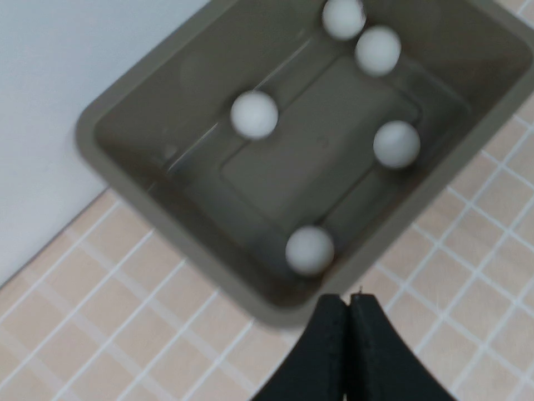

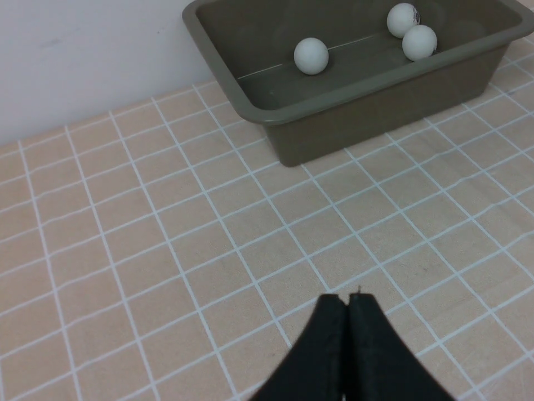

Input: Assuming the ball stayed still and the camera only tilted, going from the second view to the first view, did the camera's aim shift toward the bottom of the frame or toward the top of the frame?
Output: toward the top of the frame
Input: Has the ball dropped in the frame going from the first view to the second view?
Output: no
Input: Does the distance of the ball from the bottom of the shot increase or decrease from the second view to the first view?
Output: decrease
